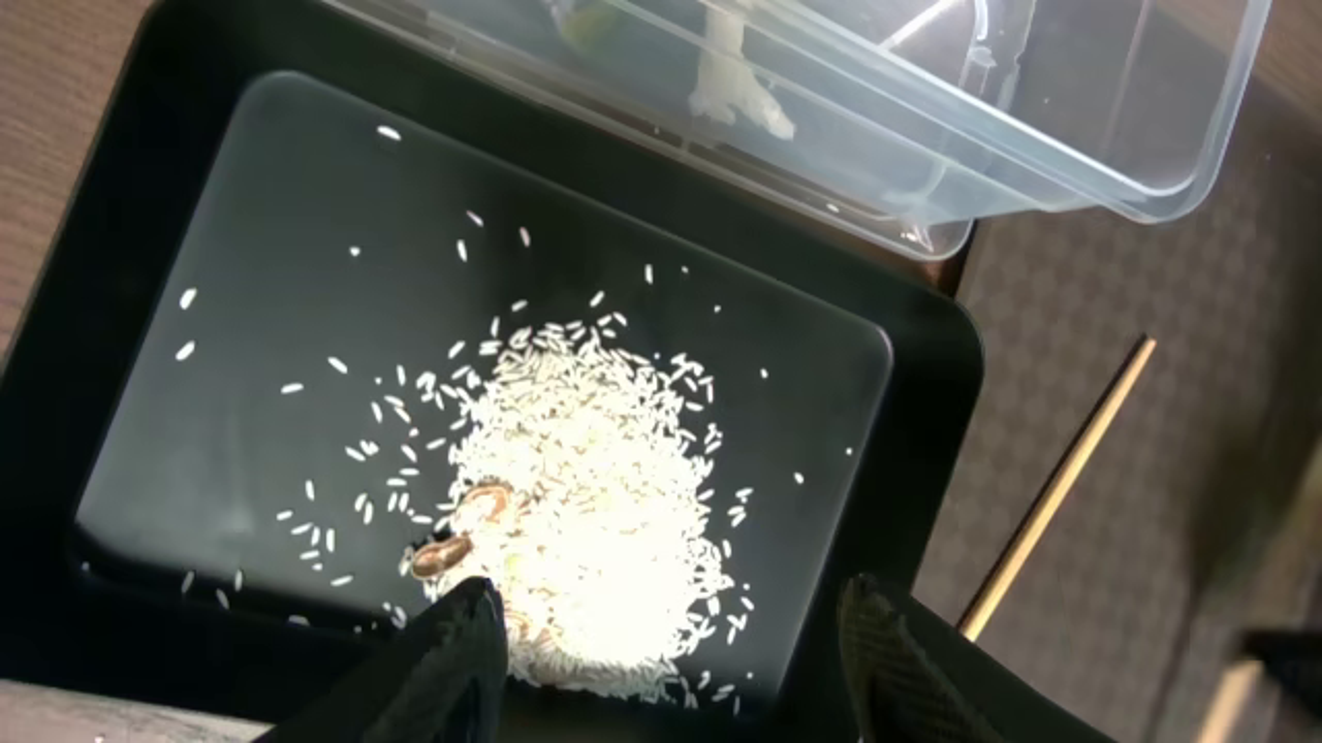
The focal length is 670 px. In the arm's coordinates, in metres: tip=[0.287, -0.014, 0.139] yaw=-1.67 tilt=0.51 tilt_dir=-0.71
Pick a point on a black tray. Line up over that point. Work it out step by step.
Black tray: pixel (104, 636)
Spot straight below the gripper: (536, 453)
Offset right in the image ≈ -0.120 m
Offset up in the image ≈ -0.045 m
Image right, in the arm's axes = (cos(yaw), sin(yaw)) = (cos(-1.67), sin(-1.67)) = (-0.099, -0.995)
Image up, in the arm's axes = (-sin(yaw), cos(yaw)) = (0.995, -0.099)
Move = offset right × image right + offset up × image up = -0.120 × (-0.099, -0.995) + (-0.045) × (0.995, -0.099) = (-0.033, 0.124) m
Target = tip + move = (0.287, -0.014) + (-0.033, 0.124) = (0.254, 0.110) m
Distance to move = √((-0.033)² + 0.124²) = 0.128 m
Lined up already (within 0.02 m)? 0.128 ≥ 0.02, so no
